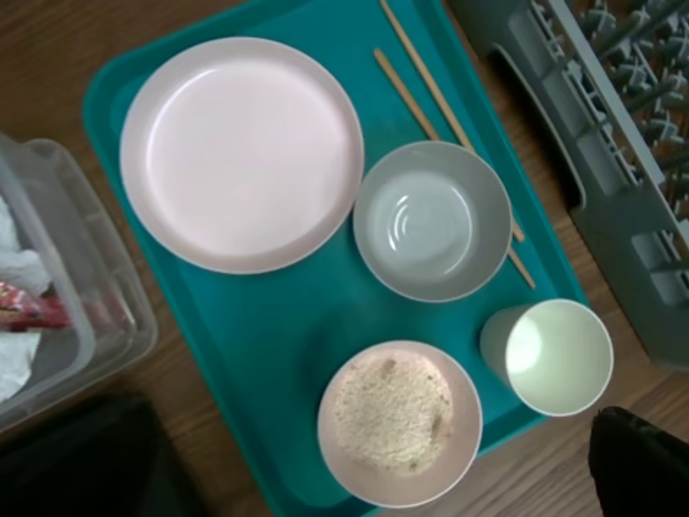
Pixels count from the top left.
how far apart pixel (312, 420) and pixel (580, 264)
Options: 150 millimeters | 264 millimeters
264 millimeters
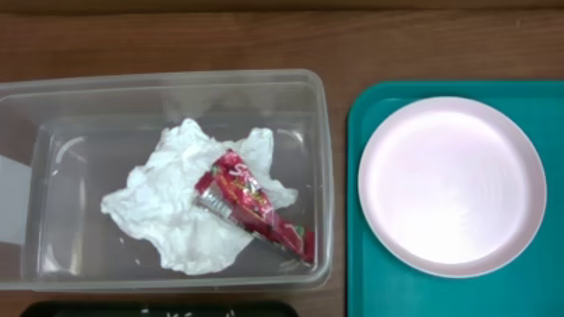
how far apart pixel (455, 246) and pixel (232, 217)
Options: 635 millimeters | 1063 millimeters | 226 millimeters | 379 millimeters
226 millimeters
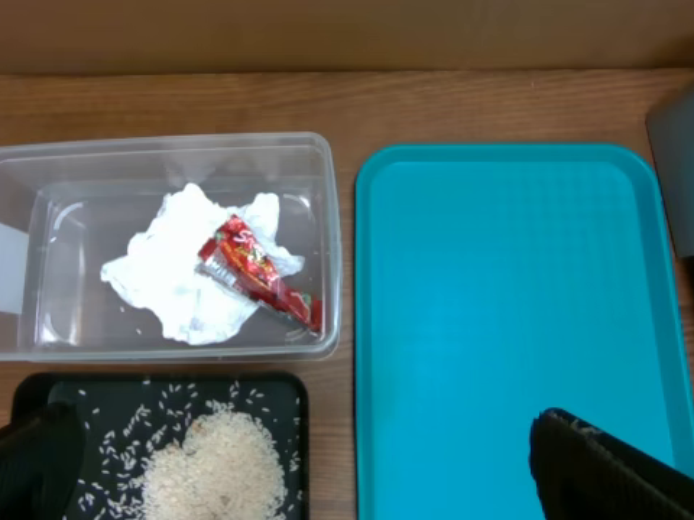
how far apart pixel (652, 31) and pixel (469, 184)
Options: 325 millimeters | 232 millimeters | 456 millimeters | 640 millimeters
232 millimeters
